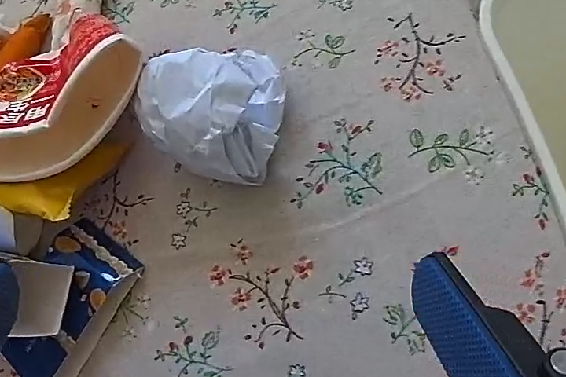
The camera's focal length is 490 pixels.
- If the red noodle cup were in the middle of the frame, which direction, right or left, would the camera turn to put the white tissue there instead?
- Right.
- Reading this photo right to left, which comes first, the white tissue or the red noodle cup?
- The white tissue.
